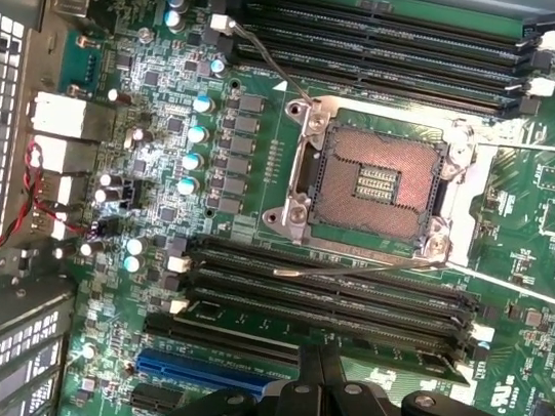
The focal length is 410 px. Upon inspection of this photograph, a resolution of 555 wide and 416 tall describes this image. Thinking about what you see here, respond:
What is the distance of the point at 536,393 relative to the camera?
20.5cm

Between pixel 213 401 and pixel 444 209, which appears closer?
pixel 213 401

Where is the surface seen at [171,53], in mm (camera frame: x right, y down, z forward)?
(-54, -79, 206)

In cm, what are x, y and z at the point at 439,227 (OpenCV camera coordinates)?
(8.1, 1.0, 19.9)

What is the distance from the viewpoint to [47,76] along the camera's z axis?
7.44 inches

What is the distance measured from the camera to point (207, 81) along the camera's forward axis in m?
0.205

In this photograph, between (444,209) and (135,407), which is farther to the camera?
(135,407)

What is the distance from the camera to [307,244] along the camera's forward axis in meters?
0.207

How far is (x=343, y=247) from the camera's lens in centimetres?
20.6

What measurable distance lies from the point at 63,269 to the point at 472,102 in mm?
228

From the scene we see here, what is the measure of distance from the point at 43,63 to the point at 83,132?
3.8 centimetres

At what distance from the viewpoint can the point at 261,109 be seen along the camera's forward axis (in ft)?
0.661

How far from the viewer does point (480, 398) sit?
0.682 ft

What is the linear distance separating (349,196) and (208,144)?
0.250 ft

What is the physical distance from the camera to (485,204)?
0.652 feet

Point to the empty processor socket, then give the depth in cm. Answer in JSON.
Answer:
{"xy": [378, 180], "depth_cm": 20.2}

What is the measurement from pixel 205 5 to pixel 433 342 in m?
0.207

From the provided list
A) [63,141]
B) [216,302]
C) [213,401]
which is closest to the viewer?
[213,401]
